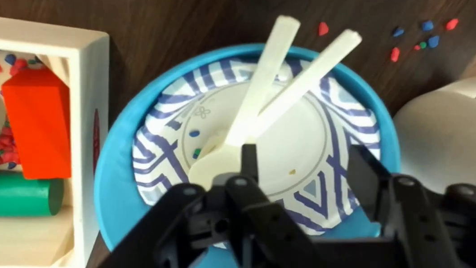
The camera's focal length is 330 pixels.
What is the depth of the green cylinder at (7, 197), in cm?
21.3
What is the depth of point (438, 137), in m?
0.21
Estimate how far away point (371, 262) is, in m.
0.09
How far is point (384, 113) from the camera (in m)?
0.18
